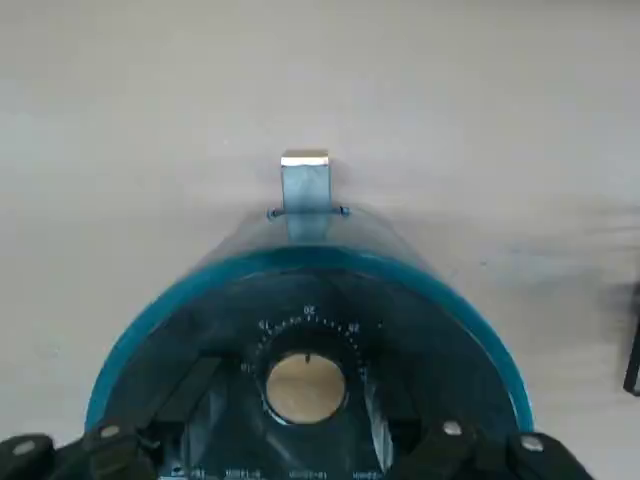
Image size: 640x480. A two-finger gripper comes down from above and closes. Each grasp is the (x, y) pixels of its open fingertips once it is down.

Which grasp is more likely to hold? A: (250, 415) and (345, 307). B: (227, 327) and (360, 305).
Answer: A

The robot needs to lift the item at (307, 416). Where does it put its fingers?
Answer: [[235, 362], [378, 375]]

